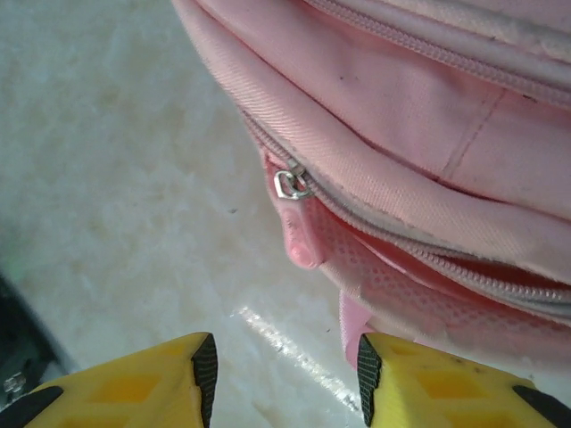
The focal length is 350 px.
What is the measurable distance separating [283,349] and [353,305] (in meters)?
0.053

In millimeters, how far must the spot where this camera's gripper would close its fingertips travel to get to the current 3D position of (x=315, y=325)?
116

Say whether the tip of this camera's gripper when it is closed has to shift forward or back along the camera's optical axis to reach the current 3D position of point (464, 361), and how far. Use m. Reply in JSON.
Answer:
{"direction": "back", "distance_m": 0.021}

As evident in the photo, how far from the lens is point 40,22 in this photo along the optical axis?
0.356m

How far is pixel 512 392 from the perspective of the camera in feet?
0.200

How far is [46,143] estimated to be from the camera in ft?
1.076

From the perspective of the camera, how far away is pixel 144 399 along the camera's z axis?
61 millimetres

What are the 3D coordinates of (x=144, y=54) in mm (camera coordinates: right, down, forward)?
(-116, -135, 288)

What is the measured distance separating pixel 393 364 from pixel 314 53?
0.080 m

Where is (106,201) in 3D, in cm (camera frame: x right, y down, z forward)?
(-14.7, -1.4, 28.6)

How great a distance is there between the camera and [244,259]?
0.228 metres

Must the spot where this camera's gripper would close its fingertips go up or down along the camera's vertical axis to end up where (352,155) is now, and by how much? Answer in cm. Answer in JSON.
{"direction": "up", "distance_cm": 5.1}

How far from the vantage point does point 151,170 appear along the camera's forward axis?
270mm

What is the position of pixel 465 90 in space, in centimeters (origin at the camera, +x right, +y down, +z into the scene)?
(4.4, -3.1, 8.5)

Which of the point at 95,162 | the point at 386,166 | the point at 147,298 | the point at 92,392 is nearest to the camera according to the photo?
the point at 92,392

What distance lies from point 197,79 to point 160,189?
87 millimetres

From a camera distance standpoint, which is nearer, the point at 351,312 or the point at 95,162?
the point at 351,312

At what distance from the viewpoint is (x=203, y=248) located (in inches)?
9.54

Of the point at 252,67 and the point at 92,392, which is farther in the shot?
the point at 252,67

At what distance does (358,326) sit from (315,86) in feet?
0.435

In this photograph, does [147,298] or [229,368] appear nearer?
[229,368]

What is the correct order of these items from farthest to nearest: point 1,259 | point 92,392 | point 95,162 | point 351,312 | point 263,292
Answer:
point 1,259
point 95,162
point 263,292
point 351,312
point 92,392

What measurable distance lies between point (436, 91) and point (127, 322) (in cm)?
26.0

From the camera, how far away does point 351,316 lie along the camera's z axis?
0.620 ft

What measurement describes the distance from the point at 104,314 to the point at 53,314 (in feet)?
0.203

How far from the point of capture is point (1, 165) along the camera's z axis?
0.354m

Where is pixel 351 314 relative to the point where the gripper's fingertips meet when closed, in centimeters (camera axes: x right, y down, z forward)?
(3.6, 1.7, 9.8)
